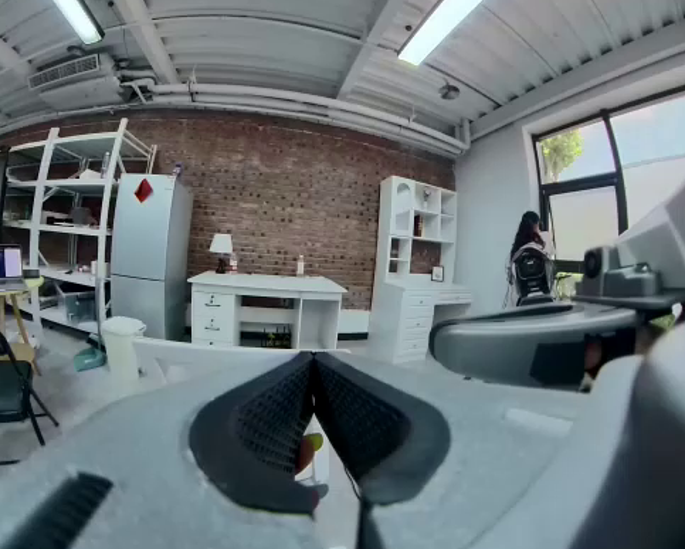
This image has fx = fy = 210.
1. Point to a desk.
<267, 305>
